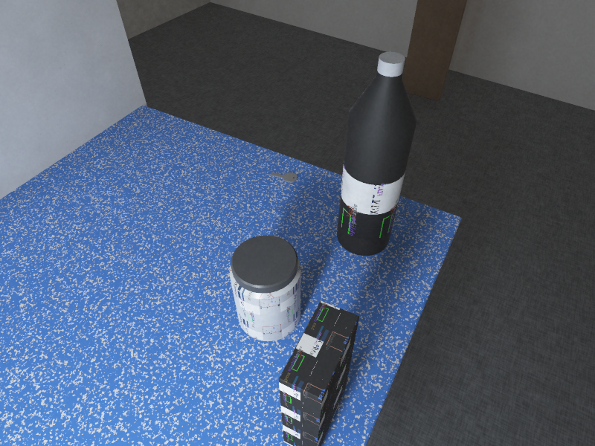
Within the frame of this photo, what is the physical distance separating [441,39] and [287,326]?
245.6cm

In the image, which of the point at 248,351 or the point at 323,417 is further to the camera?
the point at 248,351

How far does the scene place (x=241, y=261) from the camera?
1.711 feet

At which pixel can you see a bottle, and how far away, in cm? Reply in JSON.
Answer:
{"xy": [375, 159], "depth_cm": 55.0}

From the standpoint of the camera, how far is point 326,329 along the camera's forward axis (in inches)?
15.94

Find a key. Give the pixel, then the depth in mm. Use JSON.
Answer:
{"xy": [286, 177], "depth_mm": 822}

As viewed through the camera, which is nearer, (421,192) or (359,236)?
(359,236)

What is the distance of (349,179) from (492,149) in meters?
2.129

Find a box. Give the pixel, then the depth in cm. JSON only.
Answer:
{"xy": [317, 375], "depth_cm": 37.4}

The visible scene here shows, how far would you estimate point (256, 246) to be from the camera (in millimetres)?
538

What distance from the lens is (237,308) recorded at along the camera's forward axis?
1.853ft

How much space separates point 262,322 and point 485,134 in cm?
237.9

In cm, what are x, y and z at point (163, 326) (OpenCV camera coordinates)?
(-19.0, 14.7, 60.5)

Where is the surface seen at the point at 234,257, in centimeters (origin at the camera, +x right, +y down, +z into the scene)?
(-7.7, 4.3, 52.6)

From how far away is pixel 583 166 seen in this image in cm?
232.4

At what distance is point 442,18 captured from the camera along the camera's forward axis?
2.447m

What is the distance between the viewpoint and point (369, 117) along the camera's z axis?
0.523 meters

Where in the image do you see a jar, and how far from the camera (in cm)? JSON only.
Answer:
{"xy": [266, 287], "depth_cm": 49.7}

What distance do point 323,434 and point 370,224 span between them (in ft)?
0.973

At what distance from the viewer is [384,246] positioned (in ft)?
2.285
